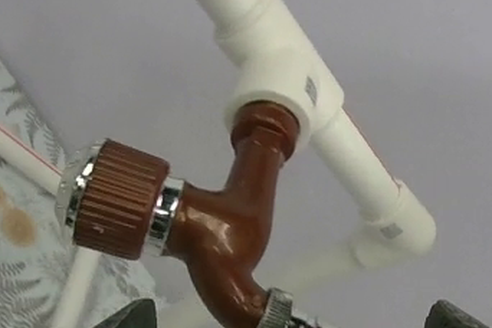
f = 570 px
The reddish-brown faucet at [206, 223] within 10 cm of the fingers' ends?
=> yes
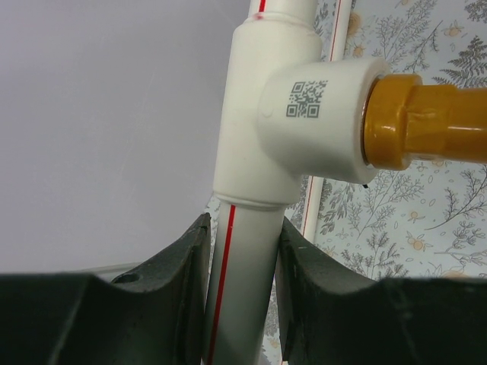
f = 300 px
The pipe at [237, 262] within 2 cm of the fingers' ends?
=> no
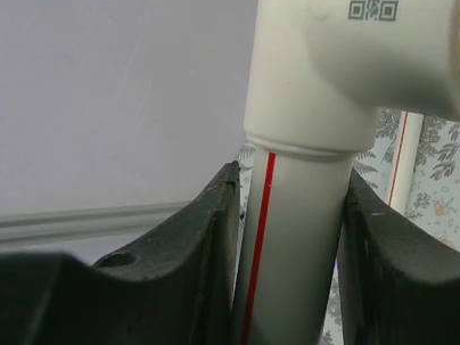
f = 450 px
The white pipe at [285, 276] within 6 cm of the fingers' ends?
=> yes
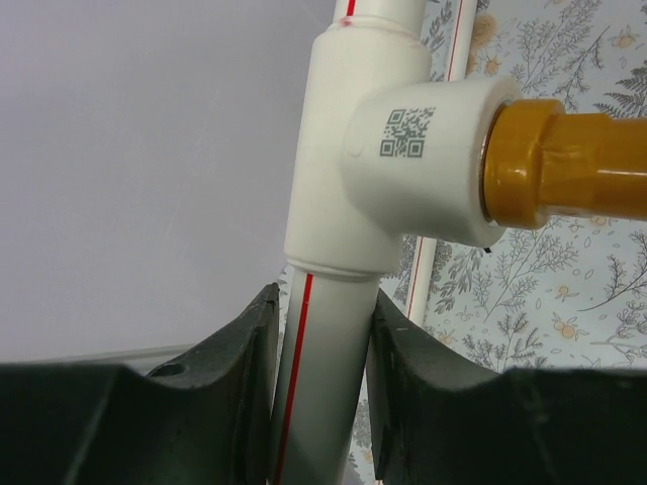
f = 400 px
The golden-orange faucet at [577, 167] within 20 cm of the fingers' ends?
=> yes
